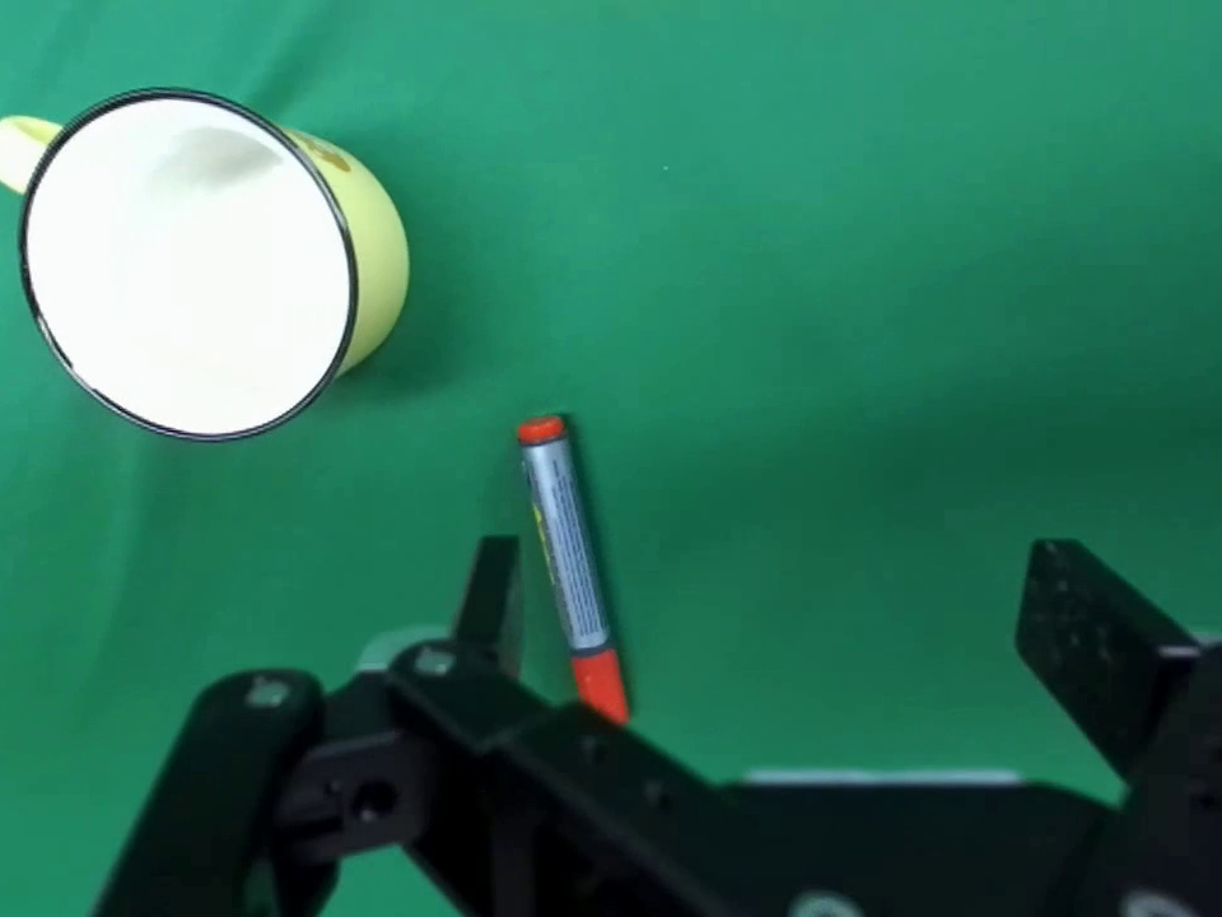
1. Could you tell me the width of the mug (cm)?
11.1
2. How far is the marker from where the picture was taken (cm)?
34.0
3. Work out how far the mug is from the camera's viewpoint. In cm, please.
33.9
